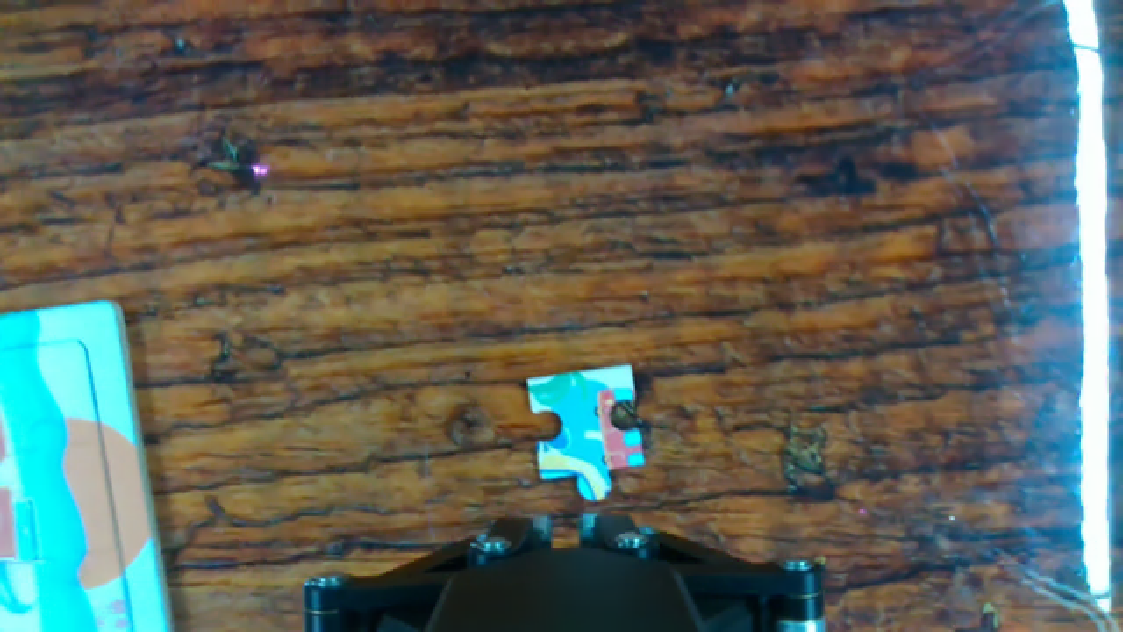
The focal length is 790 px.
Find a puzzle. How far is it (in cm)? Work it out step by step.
Position in the image: (593, 448)
Edge pixels: (579, 373), (596, 500)
Size in pixels = √((596 - 579)² + (500 - 373)²) = 128 px
Actual size ≈ 5.1 cm
Distance from the camera = focal length × actual size / size in pixels = 790 × 5.1 / 128 = 31.5 cm
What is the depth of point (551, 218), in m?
0.310
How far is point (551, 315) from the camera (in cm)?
31.2
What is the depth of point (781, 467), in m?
0.318
